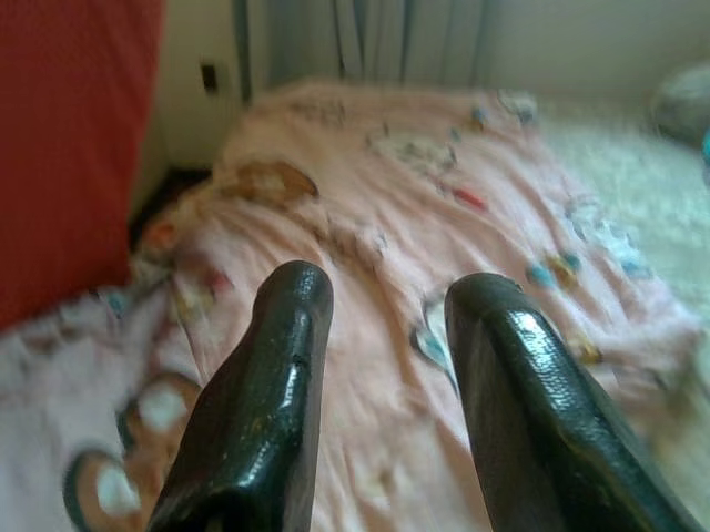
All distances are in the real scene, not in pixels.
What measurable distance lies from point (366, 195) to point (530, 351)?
0.696 metres

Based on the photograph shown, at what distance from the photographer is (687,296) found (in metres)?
0.643

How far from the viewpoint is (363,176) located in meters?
0.801

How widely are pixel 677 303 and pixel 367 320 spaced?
16.64 inches

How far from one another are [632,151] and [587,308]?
65.8 centimetres

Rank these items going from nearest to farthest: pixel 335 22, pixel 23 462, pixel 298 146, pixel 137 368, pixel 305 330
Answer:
pixel 305 330 < pixel 23 462 < pixel 137 368 < pixel 298 146 < pixel 335 22

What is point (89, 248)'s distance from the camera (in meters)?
0.497

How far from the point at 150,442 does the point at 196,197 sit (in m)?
0.504

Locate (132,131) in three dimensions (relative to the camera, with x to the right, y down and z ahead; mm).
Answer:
(-237, -143, 470)

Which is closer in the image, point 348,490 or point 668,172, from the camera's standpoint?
point 348,490

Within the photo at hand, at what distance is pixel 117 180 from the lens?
48.5 centimetres

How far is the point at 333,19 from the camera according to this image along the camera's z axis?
1.156 metres

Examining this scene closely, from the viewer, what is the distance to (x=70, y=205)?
1.405 ft

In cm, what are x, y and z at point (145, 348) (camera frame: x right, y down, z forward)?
(-23.0, 9.1, 48.6)

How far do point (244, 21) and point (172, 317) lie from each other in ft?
2.946

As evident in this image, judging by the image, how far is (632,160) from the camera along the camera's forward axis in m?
0.992

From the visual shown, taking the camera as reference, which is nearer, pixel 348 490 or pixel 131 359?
pixel 348 490

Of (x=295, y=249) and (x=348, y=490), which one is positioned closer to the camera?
(x=348, y=490)

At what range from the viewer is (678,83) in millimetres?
1071

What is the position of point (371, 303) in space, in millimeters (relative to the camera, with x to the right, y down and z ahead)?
(18, 45, 540)

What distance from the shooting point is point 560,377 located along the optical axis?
0.203 feet

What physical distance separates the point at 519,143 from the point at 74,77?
0.850m

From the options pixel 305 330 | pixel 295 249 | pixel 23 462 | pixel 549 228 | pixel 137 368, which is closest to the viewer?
pixel 305 330
